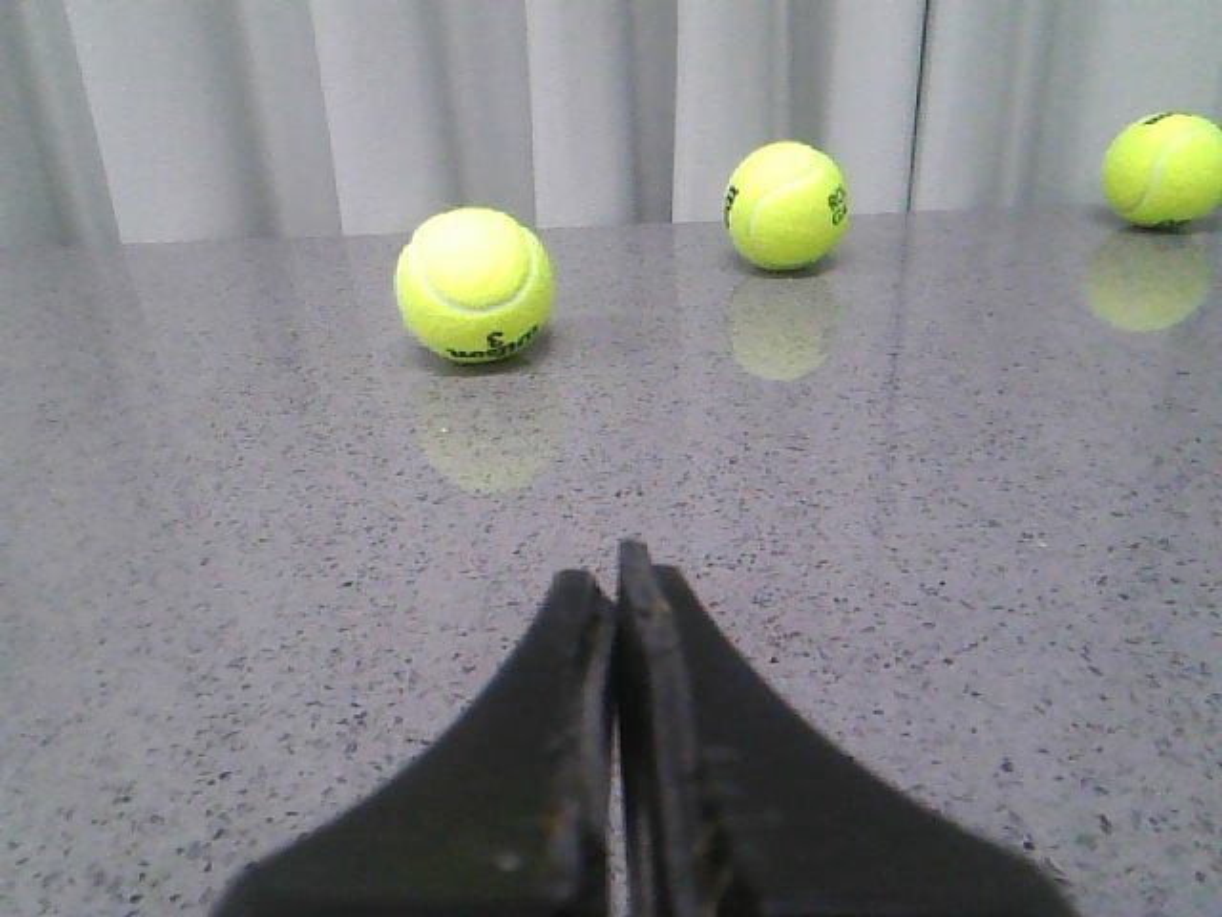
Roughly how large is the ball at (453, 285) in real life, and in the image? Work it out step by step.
Actual size ~ 7.0 cm
Opposite edges: (396, 285), (552, 285)
Size in pixels = 552 - 396 = 156 px
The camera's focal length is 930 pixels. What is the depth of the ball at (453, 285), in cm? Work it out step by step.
Depth = focal length * actual size / size in pixels = 930 * 7.0 / 156 = 41.7 cm
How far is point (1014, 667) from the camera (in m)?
0.227
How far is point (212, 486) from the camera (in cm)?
34.3
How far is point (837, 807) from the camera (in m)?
0.068
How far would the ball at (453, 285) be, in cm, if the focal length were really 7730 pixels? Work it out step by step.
Depth = focal length * actual size / size in pixels = 7730 * 7.0 / 156 = 346.9 cm
